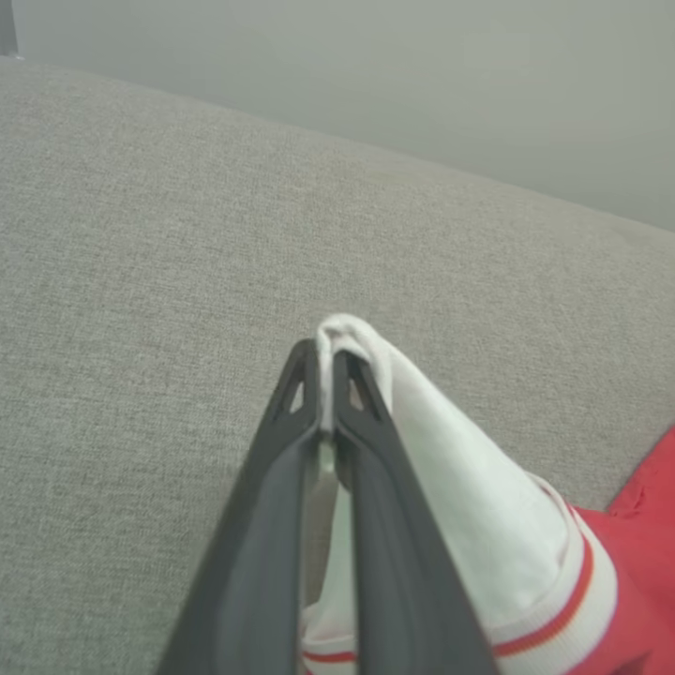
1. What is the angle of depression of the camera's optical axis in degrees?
49°
